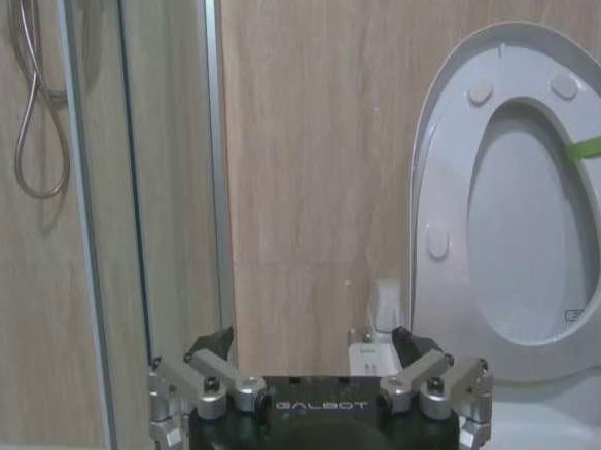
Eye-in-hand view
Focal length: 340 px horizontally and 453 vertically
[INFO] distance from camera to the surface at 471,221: 59.0 centimetres.
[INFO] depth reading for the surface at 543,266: 57.8 centimetres.
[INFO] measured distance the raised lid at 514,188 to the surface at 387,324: 30.9 centimetres.
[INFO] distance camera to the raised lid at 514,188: 58.8 centimetres.
